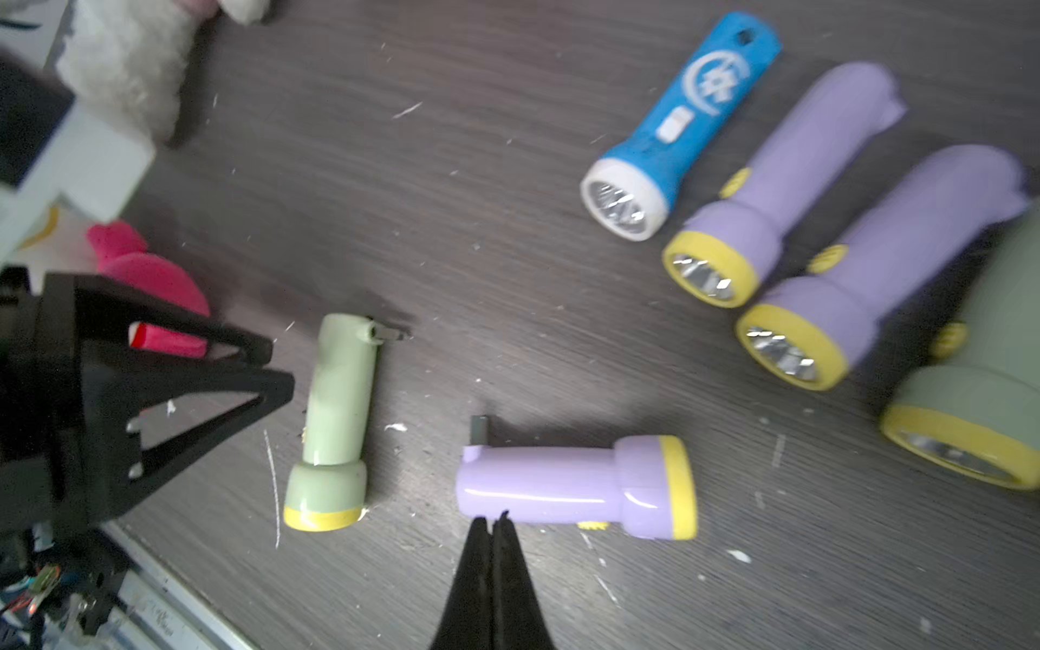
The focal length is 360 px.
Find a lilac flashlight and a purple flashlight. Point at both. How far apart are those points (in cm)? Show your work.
Lilac flashlight: pixel (630, 483), depth ≈ 17.4 cm
Purple flashlight: pixel (807, 332), depth ≈ 15.9 cm
Gap across the image ≈ 9.9 cm
Depth gap = 17.4 − 15.9 = 1.5 cm
Distance = √(gap across the image² + depth gap²) = √(9.9² + 1.5²) = 10.0 cm
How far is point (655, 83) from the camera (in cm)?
23.1
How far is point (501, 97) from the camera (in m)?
0.257
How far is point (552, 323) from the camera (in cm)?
23.3
